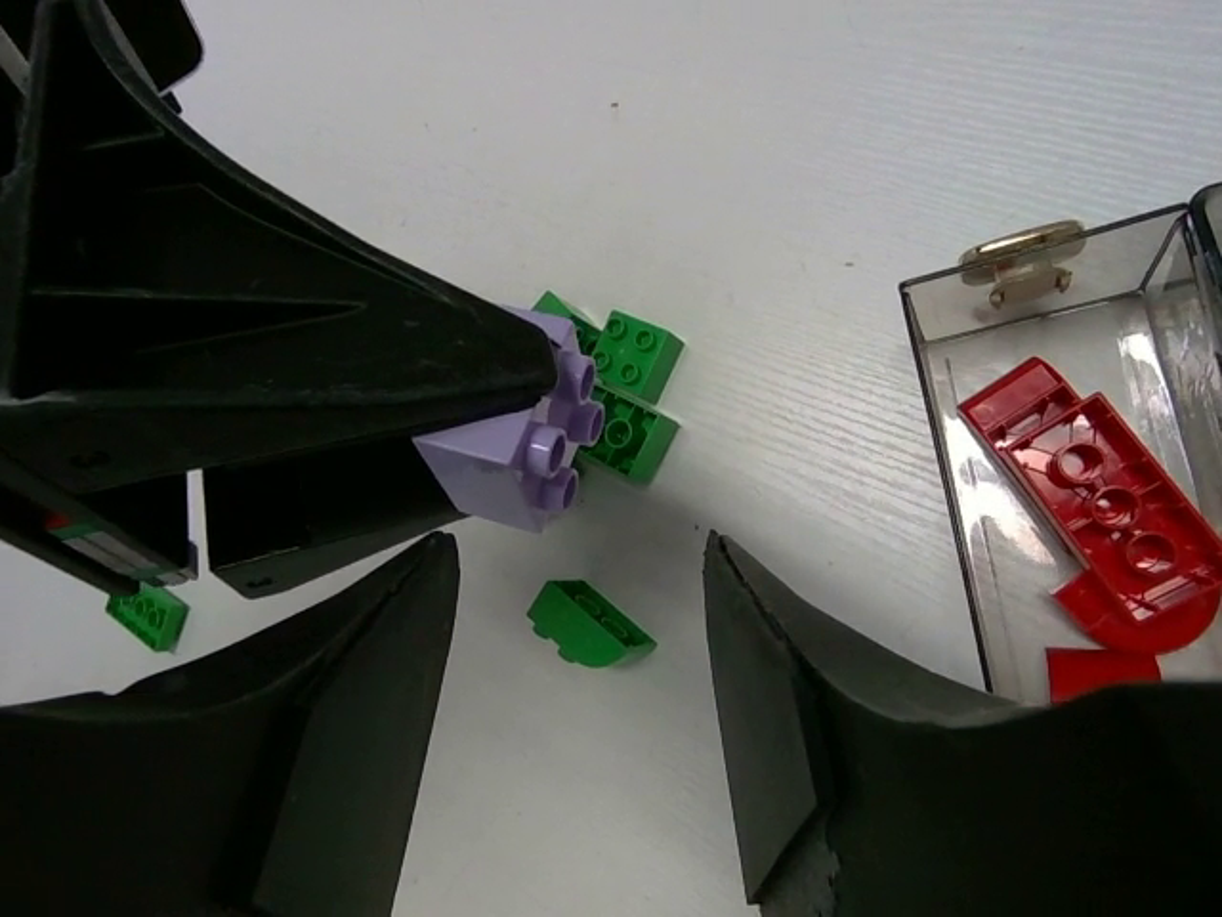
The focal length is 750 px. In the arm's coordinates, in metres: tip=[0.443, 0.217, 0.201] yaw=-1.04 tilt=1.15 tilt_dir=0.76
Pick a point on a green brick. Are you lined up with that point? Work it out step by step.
Green brick: at (592, 635)
Where the gripper would land if it went straight down: (792, 592)
Offset right in the image ≈ -0.076 m
Offset up in the image ≈ -0.018 m
Image right, in the arm's axes = (cos(yaw), sin(yaw)) = (cos(-1.04), sin(-1.04)) = (0.506, -0.862)
Image up, in the arm's axes = (-sin(yaw), cos(yaw)) = (0.862, 0.506)
Move = offset right · image right + offset up · image up = -0.076 · (0.506, -0.862) + (-0.018) · (0.862, 0.506) = (-0.054, 0.056) m
Goal = tip + move = (0.443, 0.217) + (-0.054, 0.056) = (0.389, 0.273) m
Distance to move = √((-0.054)² + 0.056²) = 0.078 m
Lined up (within 0.02 m)? 0.078 ≥ 0.02, so no
